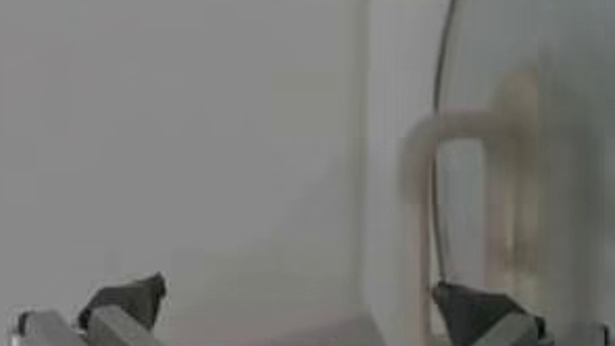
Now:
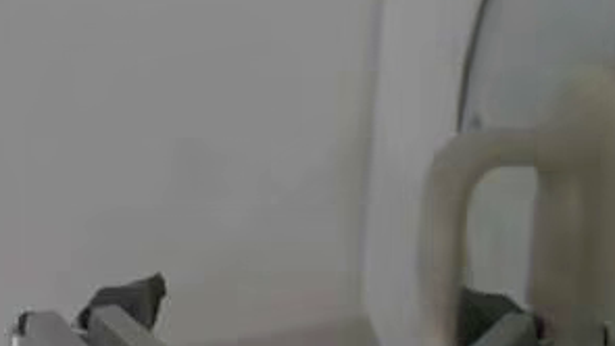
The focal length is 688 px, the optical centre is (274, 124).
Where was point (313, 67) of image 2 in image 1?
[310, 88]
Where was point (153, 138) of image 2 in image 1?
[170, 157]
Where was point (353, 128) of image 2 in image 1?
[348, 141]
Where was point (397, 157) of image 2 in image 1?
[387, 163]
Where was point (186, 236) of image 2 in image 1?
[202, 245]
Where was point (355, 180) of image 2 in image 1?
[352, 188]
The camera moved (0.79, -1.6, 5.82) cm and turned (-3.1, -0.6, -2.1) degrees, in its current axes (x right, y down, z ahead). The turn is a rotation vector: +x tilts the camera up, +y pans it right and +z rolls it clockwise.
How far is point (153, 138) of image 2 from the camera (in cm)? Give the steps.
Match in image 1: (170, 157)
Lens distortion: small
With the camera's turn undone = (170, 157) rotated by (3.1, 0.6, 2.1) degrees = (177, 116)
Disparity in x = 177 − 153 = 24 px
Pixels from centre = 177 − 274 = -97 px
Depth = (focal length × move right − pixels from centre × move ahead) / disparity = (688 × 0.79 − (-97) × 5.82) / 24 = (543.52 − (-564.54)) / 24 = 1108.06 / 24 = 46.2 cm
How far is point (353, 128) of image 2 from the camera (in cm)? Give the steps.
Match in image 1: (348, 141)
Lens distortion: small
With the camera's turn undone = (348, 141) rotated by (3.1, 0.6, 2.1) degrees = (355, 107)
Disparity in y = 107 − 128 = -21 px
Pixels from centre = 107 − 124 = -17 px
Depth = (focal length × move down − pixels from centre × move ahead) / disparity = (688 × (-1.6) − (-17) × 5.82) / (-21) = (-1100.8 − (-98.94)) / (-21) = -1001.86 / (-21) = 47.7 cm
